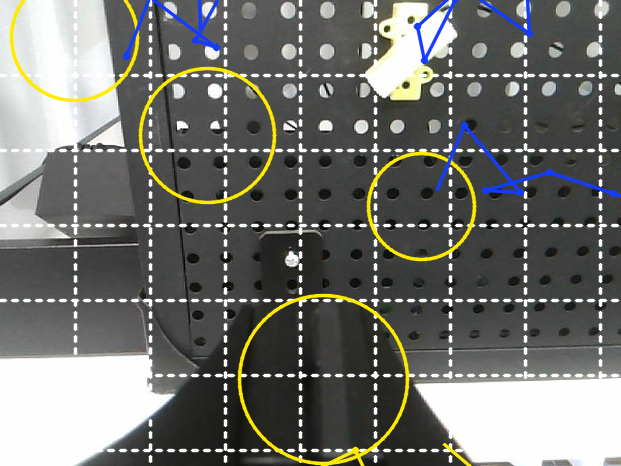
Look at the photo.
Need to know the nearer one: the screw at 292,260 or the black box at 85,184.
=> screw
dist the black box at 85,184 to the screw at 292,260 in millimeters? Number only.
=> 131
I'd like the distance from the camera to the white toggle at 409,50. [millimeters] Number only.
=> 195
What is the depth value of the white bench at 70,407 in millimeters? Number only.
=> 274
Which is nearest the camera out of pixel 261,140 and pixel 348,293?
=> pixel 261,140
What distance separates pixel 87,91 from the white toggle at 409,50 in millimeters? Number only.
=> 867
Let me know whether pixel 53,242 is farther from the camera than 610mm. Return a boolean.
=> False
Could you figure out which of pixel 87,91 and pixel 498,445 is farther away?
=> pixel 87,91
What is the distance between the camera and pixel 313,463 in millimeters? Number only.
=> 71
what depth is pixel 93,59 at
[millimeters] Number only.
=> 904
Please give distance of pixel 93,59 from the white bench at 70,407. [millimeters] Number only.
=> 793
